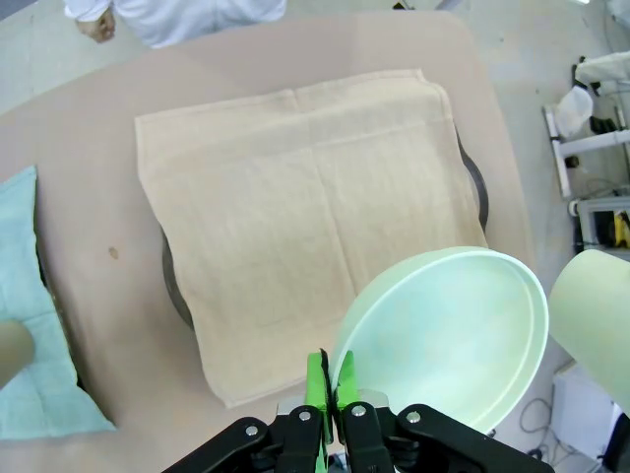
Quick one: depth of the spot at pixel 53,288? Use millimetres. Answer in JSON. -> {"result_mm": 346}
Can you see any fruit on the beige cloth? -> No, there isn't any.
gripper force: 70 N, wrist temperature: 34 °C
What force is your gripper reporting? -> My gripper is reporting a force of 70 N.
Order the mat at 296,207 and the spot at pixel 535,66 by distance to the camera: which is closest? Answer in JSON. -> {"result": "mat at 296,207"}
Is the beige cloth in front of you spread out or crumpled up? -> Spread out
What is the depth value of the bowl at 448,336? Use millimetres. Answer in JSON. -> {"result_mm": 165}
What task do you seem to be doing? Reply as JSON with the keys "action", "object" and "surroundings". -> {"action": "holding and moving", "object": "pale green bowl", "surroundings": "table with a beige cloth"}
